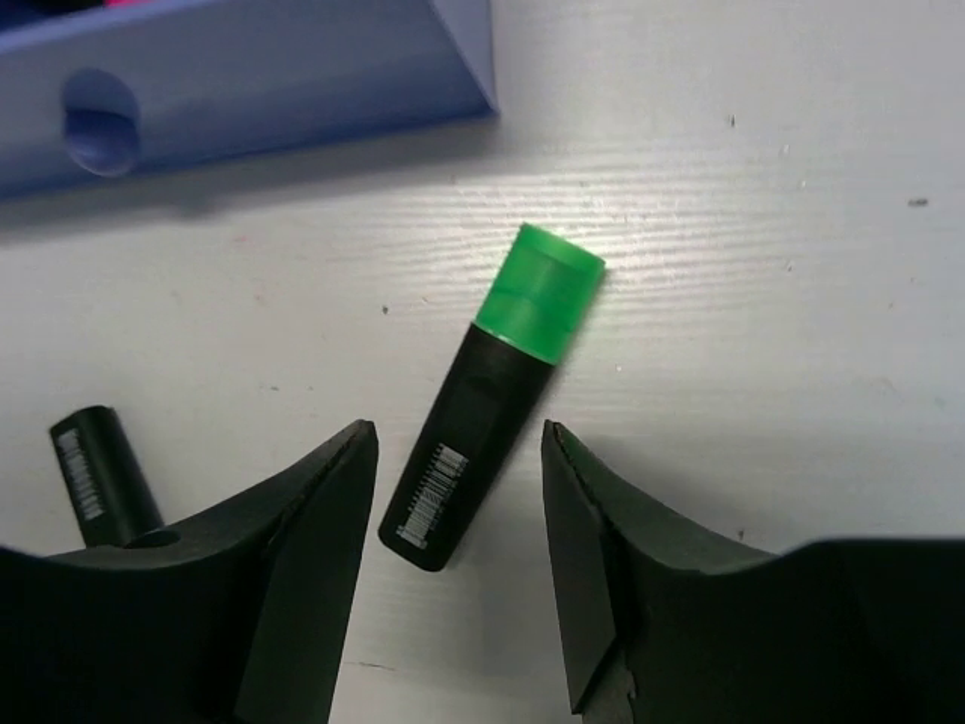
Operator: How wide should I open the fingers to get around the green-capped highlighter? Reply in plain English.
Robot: About 3 cm.
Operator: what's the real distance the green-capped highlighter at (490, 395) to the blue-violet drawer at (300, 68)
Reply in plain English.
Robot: That's roughly 10 cm.
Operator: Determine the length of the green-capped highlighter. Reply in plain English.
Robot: Estimated 10 cm.
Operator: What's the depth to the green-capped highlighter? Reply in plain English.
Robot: It's 16 cm away.
